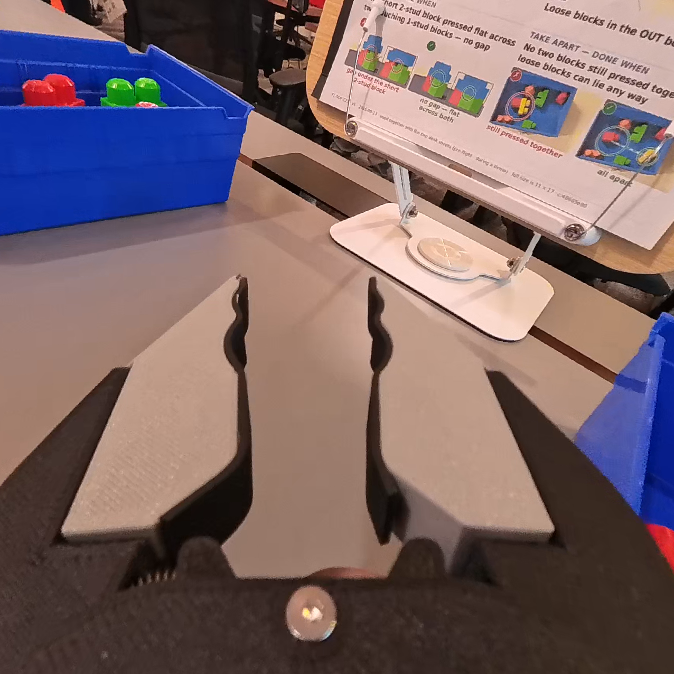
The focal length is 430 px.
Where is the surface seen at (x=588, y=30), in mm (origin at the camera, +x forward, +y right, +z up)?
(273, 158, 195)

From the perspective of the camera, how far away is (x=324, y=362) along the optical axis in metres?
0.316

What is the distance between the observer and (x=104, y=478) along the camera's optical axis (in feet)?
0.223

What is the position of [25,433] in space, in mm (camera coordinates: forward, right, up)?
(216, -165, -51)

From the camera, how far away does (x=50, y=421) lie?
0.225 m

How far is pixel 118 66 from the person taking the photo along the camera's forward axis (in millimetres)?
465

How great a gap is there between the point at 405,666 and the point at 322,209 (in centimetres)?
51.0

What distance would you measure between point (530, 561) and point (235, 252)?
1.205ft

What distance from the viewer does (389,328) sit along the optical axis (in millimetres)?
108

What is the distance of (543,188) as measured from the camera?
308mm

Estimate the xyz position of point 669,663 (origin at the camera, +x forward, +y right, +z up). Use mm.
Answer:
(54, 38, -38)

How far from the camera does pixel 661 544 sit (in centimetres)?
23.9

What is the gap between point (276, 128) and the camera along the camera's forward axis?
2.251ft

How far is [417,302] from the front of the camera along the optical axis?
0.409 m
